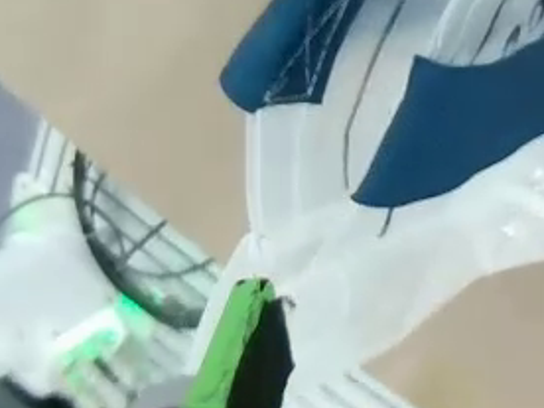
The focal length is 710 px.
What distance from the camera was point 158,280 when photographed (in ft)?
2.384

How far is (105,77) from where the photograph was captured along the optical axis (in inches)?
20.36

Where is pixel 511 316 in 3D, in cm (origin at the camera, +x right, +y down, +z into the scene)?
(14.4, 7.1, 41.6)

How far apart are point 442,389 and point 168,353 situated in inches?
14.51

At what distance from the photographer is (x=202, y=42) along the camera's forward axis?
1.533 feet

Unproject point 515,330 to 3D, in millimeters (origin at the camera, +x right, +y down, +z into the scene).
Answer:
(147, 80, 417)

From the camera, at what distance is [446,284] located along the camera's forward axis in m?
0.431

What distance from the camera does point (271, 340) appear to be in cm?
13.3

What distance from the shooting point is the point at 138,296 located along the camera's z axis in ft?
2.405

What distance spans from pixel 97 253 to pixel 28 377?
156mm

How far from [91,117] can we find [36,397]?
410 mm

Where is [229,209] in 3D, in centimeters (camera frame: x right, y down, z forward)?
(-2.9, 0.4, 49.4)

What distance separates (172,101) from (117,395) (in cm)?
43.1

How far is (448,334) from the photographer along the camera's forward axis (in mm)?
441

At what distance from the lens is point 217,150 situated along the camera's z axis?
48.5 cm

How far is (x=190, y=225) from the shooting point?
51.4cm
